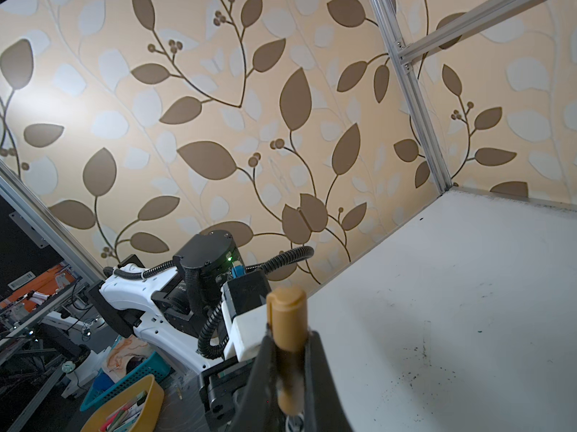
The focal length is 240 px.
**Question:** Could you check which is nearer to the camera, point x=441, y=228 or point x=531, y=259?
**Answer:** Point x=531, y=259.

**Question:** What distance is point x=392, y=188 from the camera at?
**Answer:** 82.0 centimeters.

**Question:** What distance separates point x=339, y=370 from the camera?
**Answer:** 50.9 centimeters.

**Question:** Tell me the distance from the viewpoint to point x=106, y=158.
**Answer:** 60.9 centimeters.

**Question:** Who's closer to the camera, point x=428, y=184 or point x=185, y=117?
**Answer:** Point x=185, y=117.

